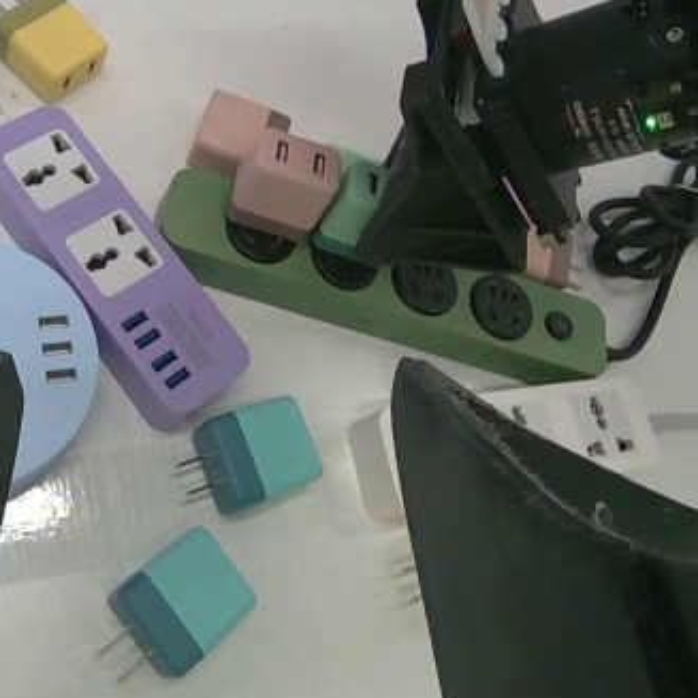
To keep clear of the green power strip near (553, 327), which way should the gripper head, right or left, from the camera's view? Left
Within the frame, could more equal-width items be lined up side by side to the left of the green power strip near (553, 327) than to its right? Yes
